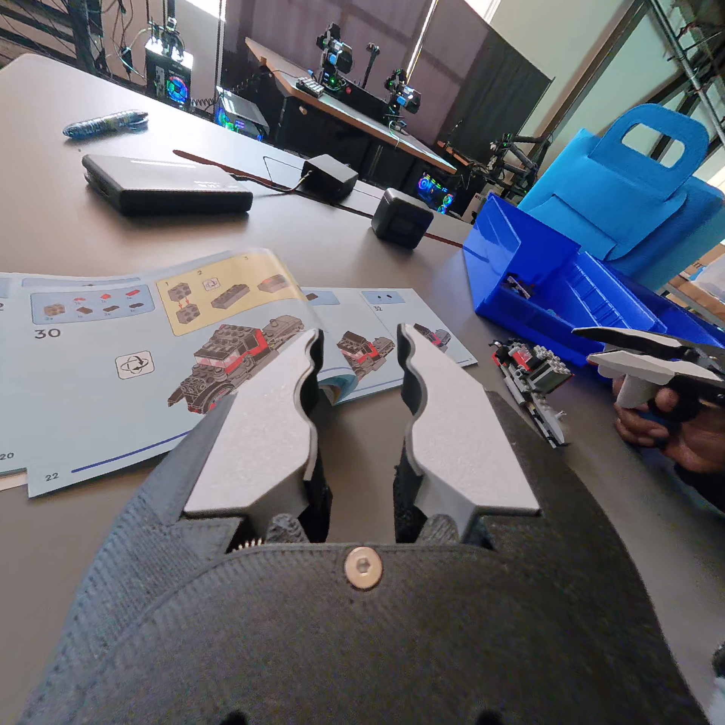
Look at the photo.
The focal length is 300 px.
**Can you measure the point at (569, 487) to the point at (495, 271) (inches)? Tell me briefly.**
It's about 15.3 inches.

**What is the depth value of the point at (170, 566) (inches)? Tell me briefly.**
It's about 2.1 inches away.

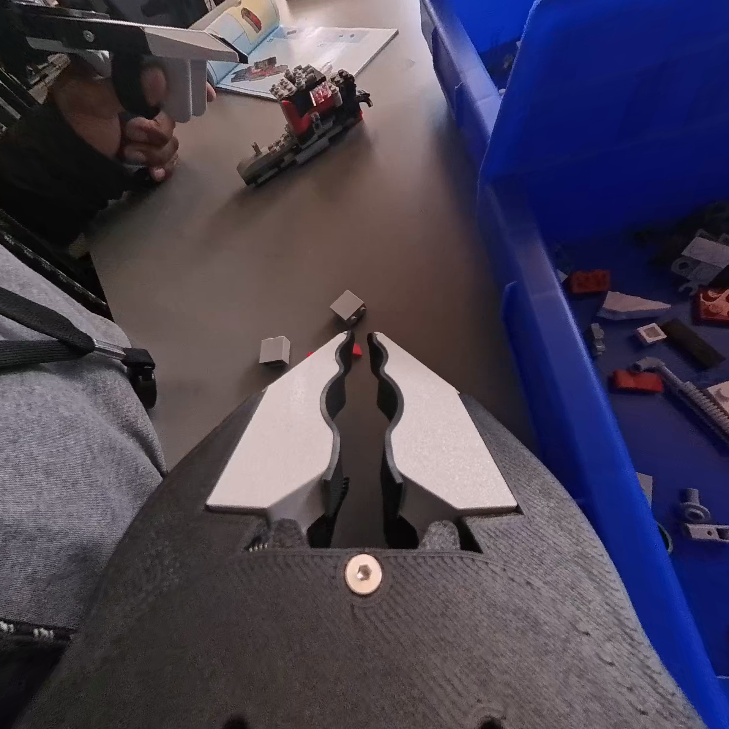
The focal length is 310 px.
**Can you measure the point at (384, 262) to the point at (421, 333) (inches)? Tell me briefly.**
It's about 2.4 inches.

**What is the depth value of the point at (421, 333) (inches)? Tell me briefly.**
It's about 7.0 inches away.

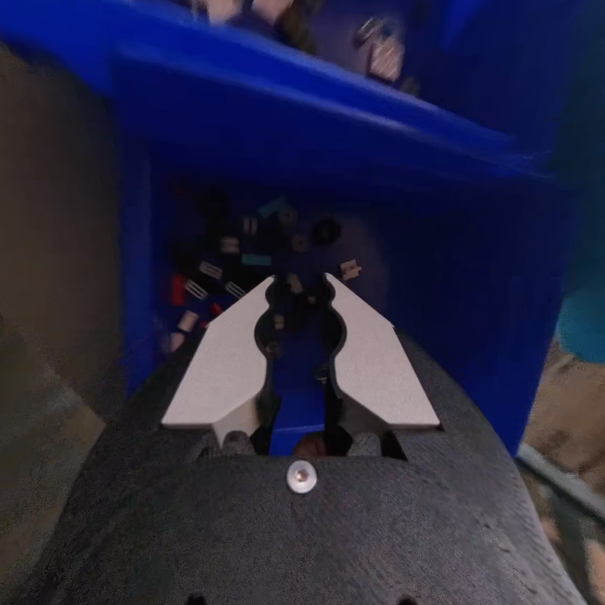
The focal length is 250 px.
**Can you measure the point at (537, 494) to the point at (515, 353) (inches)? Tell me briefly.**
It's about 68.8 inches.

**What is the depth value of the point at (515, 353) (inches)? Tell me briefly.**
It's about 8.1 inches away.

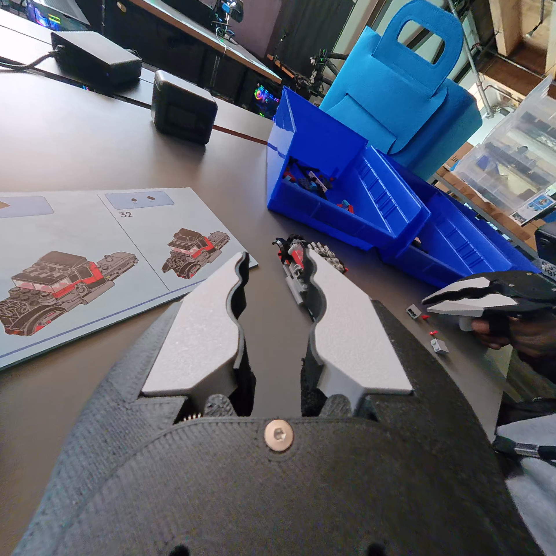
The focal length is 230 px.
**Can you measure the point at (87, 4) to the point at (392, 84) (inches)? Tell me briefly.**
It's about 93.2 inches.

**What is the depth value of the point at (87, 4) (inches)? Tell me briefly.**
It's about 62.5 inches away.

